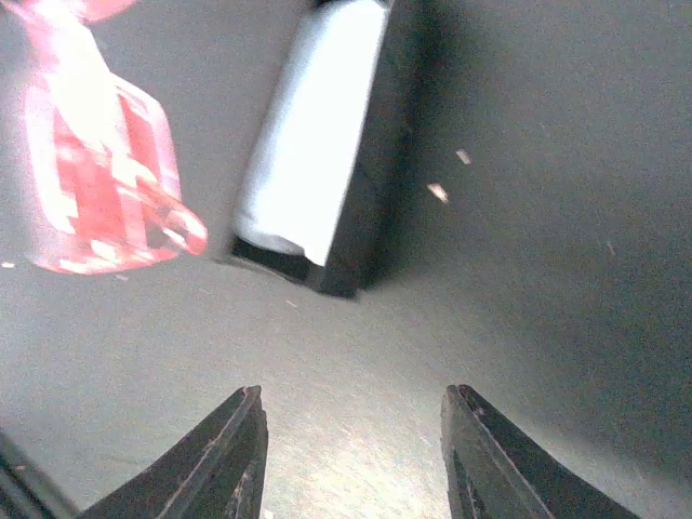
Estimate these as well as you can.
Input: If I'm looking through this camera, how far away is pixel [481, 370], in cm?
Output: 15.5 centimetres
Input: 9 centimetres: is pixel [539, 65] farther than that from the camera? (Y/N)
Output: Y
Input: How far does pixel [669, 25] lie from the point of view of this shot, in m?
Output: 0.146 metres
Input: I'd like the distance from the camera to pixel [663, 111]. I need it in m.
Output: 0.142 metres
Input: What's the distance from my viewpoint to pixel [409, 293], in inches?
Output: 6.9 inches
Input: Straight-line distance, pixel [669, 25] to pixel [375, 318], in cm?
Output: 14.9 centimetres
